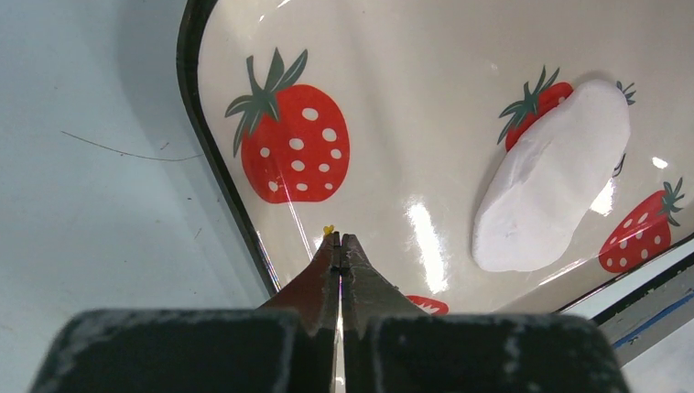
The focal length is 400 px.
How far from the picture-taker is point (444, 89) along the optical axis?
0.551ft

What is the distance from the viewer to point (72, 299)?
0.151 m

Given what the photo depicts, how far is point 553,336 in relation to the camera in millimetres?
33

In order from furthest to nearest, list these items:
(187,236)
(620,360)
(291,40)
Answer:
(620,360) → (187,236) → (291,40)

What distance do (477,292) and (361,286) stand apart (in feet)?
0.618

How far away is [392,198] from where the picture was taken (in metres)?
0.187

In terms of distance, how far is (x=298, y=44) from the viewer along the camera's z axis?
134mm

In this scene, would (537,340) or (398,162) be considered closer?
(537,340)

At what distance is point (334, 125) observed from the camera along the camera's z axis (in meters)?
0.155

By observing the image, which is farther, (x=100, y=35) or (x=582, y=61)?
(x=582, y=61)

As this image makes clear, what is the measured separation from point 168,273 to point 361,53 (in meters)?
0.117

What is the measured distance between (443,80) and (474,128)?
3.3 centimetres

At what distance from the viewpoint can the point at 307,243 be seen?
7.05 inches

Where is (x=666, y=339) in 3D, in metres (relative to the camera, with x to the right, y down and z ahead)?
(0.378, 0.169, 0.463)

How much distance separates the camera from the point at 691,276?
15.72 inches

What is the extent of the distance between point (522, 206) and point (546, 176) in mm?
21

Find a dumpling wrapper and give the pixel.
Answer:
(551, 180)

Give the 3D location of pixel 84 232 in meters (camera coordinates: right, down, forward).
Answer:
(-0.094, 0.013, 0.140)
